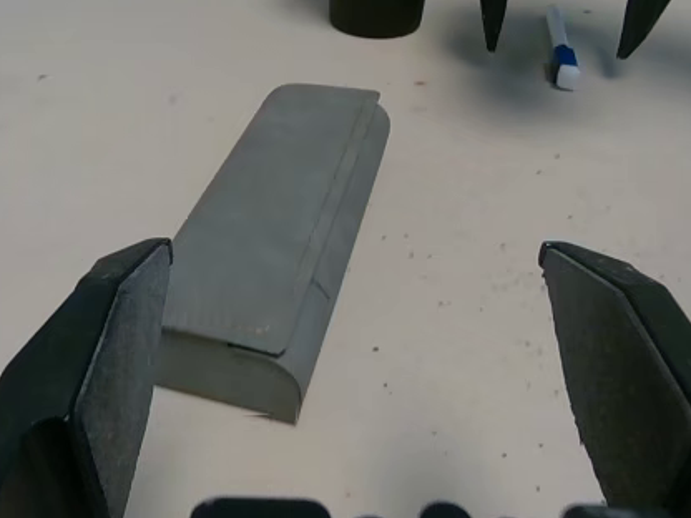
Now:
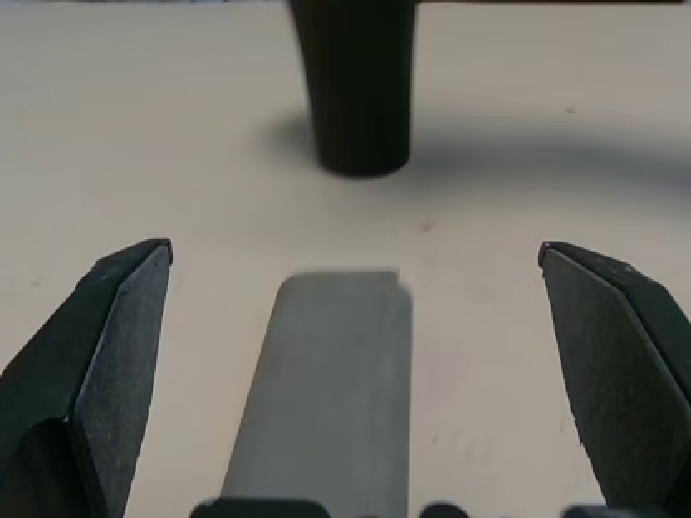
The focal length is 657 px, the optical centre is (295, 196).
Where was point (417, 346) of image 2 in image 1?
[387, 168]
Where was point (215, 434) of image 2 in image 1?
[184, 205]
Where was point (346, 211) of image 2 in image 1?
[347, 60]
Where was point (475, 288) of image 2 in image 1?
[454, 133]
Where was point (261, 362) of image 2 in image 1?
[237, 143]
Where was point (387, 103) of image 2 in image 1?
out of view
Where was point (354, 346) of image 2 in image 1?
[326, 142]
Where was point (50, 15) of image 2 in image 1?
out of view
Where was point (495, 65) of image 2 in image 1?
out of view
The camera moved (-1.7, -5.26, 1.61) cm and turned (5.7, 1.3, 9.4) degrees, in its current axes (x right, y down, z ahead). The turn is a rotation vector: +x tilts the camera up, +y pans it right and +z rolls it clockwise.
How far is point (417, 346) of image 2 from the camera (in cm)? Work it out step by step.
In image 1: (387, 168)
Lens distortion: small
Without the rotation = (387, 168) rotated by (-5.7, -1.3, -9.4) degrees = (371, 220)
Disparity in y = 220 - 346 = -126 px
Pixels from centre = 220 - 196 = 24 px
Depth = (focal length * move down - pixels from centre * move ahead) / disparity = (657 * (-5.26) - 24 * 1.61) / (-126) = (-3455.82 - 38.64) / (-126) = -3494.46 / (-126) = 27.7 cm
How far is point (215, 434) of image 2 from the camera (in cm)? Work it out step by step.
In image 1: (184, 205)
Lens distortion: small
Without the rotation = (184, 205) rotated by (-5.7, -1.3, -9.4) degrees = (176, 290)
Disparity in y = 290 - 434 = -144 px
Pixels from centre = 290 - 196 = 94 px
Depth = (focal length * move down - pixels from centre * move ahead) / disparity = (657 * (-5.26) - 94 * 1.61) / (-144) = (-3455.82 - 151.34) / (-144) = -3607.16 / (-144) = 25.0 cm
